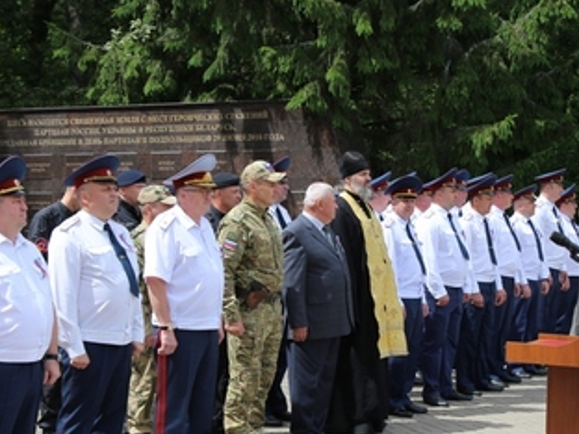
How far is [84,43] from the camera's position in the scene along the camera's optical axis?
2348 cm

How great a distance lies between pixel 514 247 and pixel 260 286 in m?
5.07

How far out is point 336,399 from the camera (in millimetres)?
10026

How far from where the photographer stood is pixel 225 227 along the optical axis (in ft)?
28.7

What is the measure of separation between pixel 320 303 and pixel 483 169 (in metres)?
11.1

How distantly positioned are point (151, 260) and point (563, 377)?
10.4 feet

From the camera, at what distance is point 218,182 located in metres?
9.39

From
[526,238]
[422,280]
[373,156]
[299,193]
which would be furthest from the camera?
[373,156]

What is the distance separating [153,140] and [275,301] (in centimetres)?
1000

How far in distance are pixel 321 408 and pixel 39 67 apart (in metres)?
23.1

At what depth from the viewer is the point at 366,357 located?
1000cm

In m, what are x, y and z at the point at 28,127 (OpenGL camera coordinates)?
(-3.80, 1.31, -18.92)

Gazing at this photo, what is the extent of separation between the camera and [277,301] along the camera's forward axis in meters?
8.83

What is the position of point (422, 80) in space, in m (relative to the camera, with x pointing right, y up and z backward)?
(2.11, 2.17, -20.51)

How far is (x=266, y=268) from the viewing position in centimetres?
869

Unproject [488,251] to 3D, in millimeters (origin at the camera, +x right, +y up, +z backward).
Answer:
(1962, -337, -12615)

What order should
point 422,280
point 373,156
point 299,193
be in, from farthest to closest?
point 373,156 > point 299,193 > point 422,280

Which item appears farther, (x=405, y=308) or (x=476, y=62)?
(x=476, y=62)

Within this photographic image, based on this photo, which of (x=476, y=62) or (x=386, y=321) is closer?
(x=386, y=321)

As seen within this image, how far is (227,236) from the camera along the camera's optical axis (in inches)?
342

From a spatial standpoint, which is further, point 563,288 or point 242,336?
point 563,288

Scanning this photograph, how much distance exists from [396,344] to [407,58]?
35.1ft

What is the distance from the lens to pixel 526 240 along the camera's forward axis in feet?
44.3
